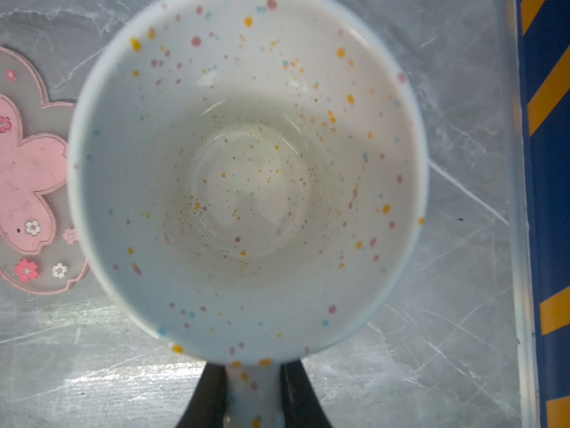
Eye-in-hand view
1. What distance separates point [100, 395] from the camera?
The depth is 15.2 cm.
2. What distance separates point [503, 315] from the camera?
The depth is 19.2 cm.
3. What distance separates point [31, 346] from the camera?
The depth is 14.3 cm.
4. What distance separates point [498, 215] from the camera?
The depth is 18.8 cm.
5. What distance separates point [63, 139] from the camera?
The depth is 14.0 cm.
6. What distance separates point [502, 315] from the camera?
The depth is 19.1 cm.
